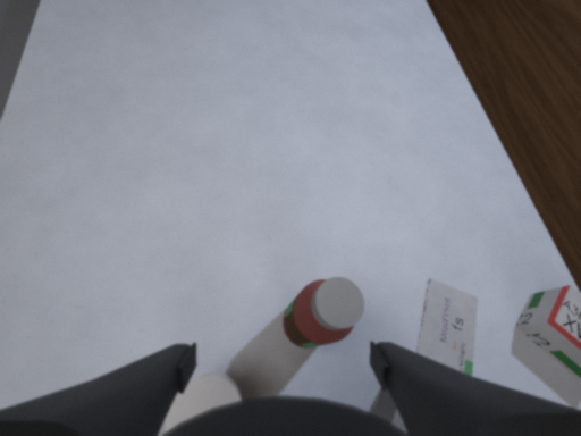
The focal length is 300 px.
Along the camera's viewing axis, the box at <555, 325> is 26.6 cm out.
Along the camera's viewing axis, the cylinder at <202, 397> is 18.5 cm out.
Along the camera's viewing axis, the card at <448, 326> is 29.0 cm out.
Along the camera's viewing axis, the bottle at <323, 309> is 17.6 cm out.
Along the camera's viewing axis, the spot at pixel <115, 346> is 24.2 cm out.
